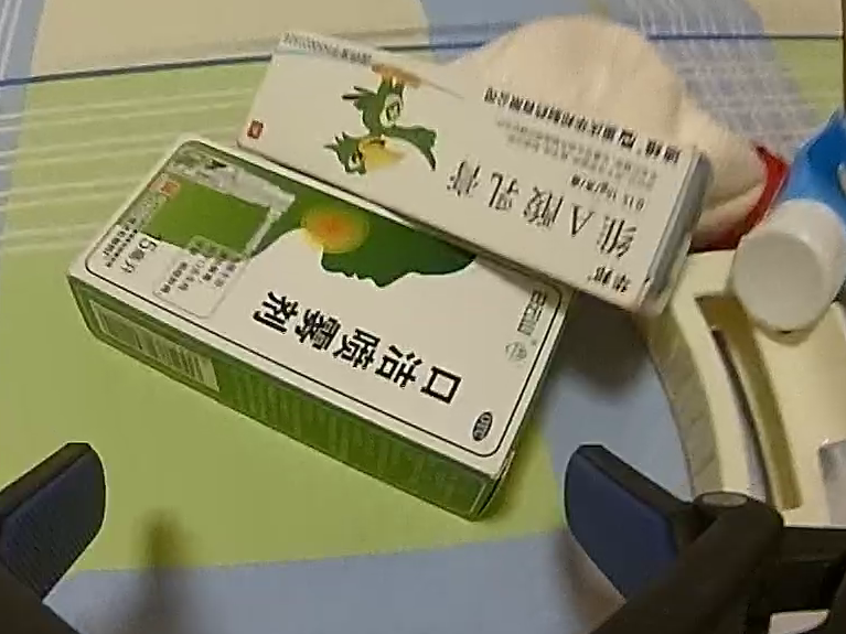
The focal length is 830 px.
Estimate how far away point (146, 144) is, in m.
0.26
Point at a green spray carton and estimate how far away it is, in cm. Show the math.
Pixel: (312, 325)
Opposite edges: (266, 426), (359, 210)
Span in the image = sqrt((359 - 266)^2 + (426 - 210)^2) = 235 px
Actual span: about 5.9 cm
Depth = focal length * actual span / span in the image = 830 * 5.9 / 235 = 20.8 cm
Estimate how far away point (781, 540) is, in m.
0.09
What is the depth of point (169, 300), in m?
0.19
